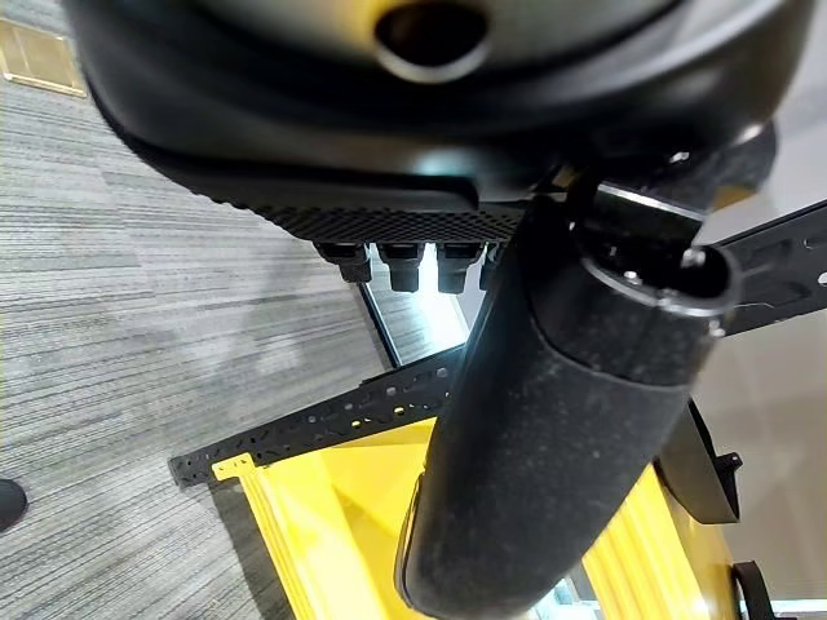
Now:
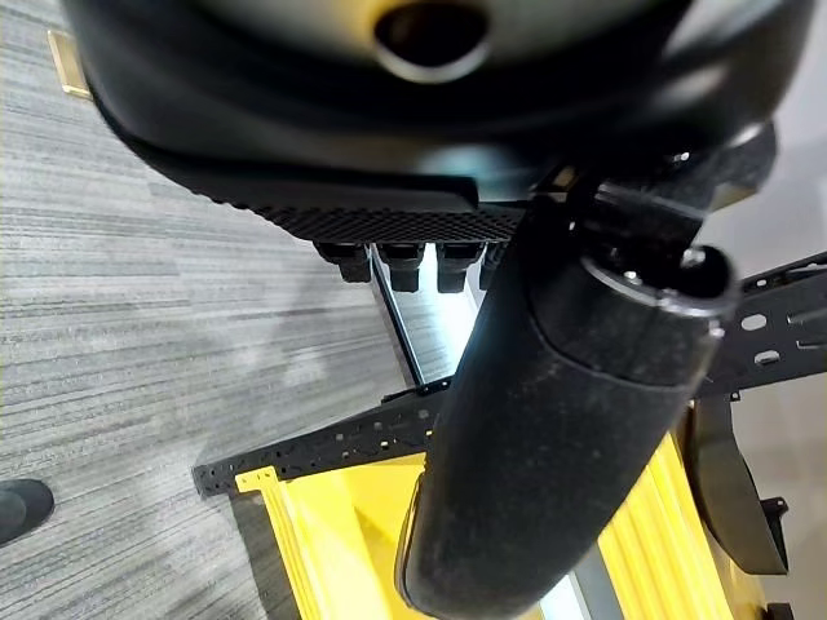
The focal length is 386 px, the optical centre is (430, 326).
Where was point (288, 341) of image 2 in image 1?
[260, 329]
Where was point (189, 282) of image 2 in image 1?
[151, 273]
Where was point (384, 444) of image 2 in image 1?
[356, 424]
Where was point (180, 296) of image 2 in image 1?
[143, 288]
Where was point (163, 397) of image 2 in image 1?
[133, 391]
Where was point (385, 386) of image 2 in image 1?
[363, 371]
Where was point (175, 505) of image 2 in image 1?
[153, 497]
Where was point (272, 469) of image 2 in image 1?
[248, 456]
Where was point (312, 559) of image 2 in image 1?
[293, 540]
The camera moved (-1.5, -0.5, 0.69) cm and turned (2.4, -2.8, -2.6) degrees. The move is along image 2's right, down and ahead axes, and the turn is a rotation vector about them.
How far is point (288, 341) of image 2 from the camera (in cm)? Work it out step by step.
In image 1: (260, 329)
Lens distortion: small
Without the rotation = (260, 329) rotated by (-2.4, 2.8, 2.6) degrees = (282, 338)
Shift in x = 282 - 288 = -6 px, too small to triangulate
Estimated depth ~ 76.3 cm
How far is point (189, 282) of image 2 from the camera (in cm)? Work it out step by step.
In image 1: (151, 273)
Lens distortion: small
Without the rotation = (151, 273) rotated by (-2.4, 2.8, 2.6) degrees = (182, 279)
Shift in x = 182 - 189 = -7 px, too small to triangulate
Estimated depth ~ 66.1 cm
